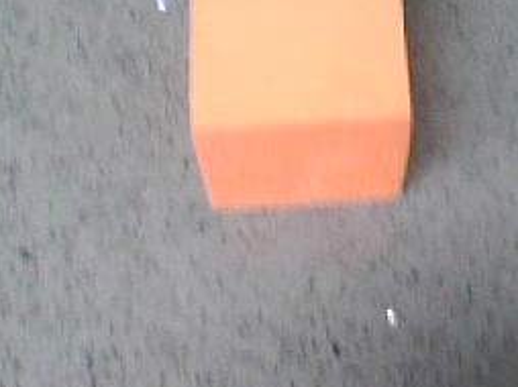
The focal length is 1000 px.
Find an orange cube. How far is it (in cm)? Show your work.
Pixel: (302, 108)
Endpoints: (192, 70), (405, 56)
Size in pixels = sqrt((405 - 192)^2 + (70 - 56)^2) = 213 px
Actual size ≈ 5.8 cm
Distance = focal length * actual size / size in pixels = 1000 * 5.8 / 213 = 27.2 cm
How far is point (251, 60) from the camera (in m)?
0.273
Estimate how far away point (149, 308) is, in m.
0.309
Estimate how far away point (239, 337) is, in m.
0.304
